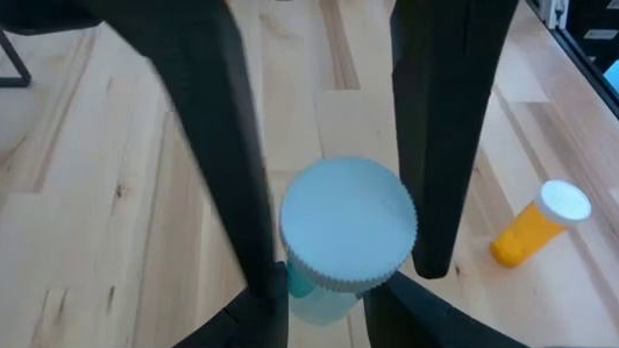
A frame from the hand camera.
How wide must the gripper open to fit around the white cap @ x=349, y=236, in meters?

0.027 m

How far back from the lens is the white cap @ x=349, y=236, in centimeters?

7.1 cm

